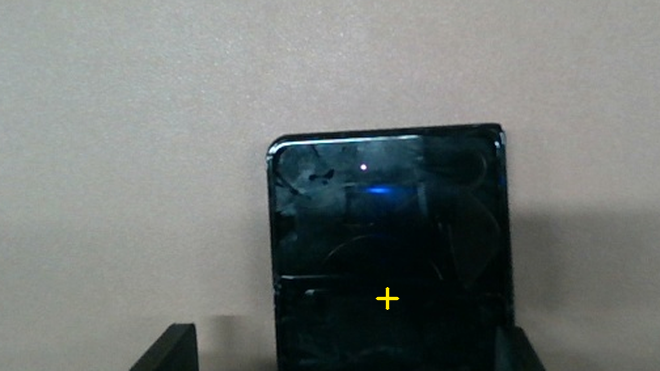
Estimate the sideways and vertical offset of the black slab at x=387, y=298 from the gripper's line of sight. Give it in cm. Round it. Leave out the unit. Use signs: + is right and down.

[1, -2]

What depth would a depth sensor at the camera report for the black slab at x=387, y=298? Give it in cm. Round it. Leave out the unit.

15

